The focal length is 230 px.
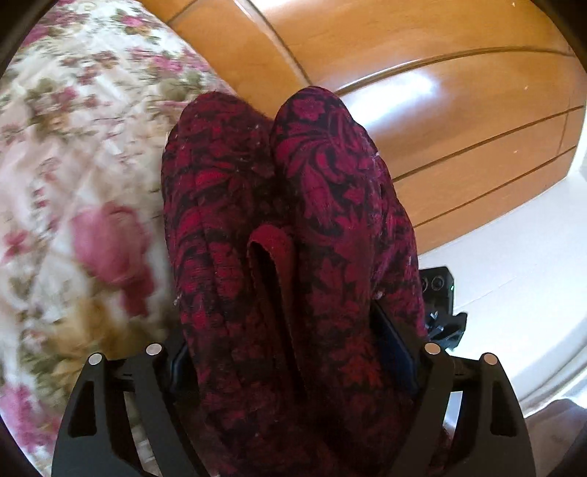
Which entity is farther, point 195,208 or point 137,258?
point 137,258

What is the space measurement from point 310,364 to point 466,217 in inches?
55.85

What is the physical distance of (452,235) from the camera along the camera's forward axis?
1.188 meters

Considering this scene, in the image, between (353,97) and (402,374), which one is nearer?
(402,374)

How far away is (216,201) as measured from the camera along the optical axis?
0.273 ft

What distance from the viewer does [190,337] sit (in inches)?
2.86

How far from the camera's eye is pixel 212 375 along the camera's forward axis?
2.64 inches

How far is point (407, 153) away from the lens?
2.185ft

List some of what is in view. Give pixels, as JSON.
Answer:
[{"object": "red-and-black patterned cloth", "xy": [294, 228]}, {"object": "floral bedspread", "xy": [73, 147]}]

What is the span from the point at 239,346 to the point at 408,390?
6.6cm

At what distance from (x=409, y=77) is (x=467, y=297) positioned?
4.350 feet

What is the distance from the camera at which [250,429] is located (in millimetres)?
61

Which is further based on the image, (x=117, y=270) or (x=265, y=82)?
(x=265, y=82)

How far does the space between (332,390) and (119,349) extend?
0.109 meters

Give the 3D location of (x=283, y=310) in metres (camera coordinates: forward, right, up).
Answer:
(0.083, -0.003, -0.024)

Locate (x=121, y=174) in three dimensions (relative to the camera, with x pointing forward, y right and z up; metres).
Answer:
(0.129, -0.128, 0.055)

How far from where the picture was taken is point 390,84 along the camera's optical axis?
455 millimetres

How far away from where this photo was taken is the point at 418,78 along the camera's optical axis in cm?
42.9
